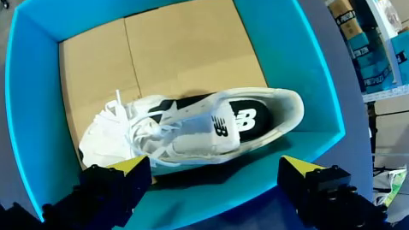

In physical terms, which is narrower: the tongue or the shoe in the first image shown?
The tongue.
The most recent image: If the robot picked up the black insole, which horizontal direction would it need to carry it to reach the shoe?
Left.
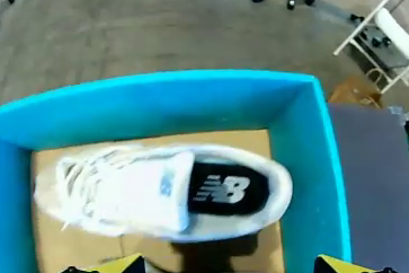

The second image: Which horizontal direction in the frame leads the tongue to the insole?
Right.
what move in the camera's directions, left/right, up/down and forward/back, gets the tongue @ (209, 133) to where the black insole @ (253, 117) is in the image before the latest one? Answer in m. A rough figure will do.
Right: 0.06 meters, up: 0.01 meters, forward: 0.07 meters.
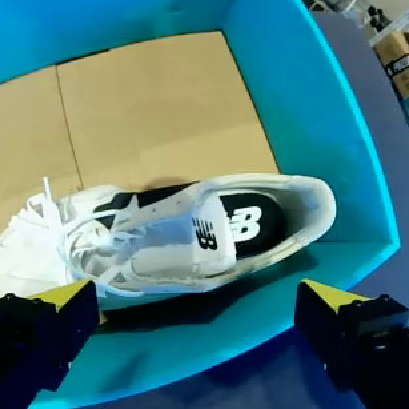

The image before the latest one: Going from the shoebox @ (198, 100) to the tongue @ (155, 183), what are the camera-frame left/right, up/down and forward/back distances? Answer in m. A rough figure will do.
Left: 0.03 meters, down: 0.08 meters, back: 0.04 meters.
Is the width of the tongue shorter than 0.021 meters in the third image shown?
No.
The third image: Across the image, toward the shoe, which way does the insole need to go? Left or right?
Left.
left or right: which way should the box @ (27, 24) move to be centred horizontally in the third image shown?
Right.
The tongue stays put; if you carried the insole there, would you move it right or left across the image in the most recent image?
Left.
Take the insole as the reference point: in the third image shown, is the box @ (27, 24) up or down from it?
Up.
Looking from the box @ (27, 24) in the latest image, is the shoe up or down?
Down.
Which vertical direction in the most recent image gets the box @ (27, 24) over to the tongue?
Down.
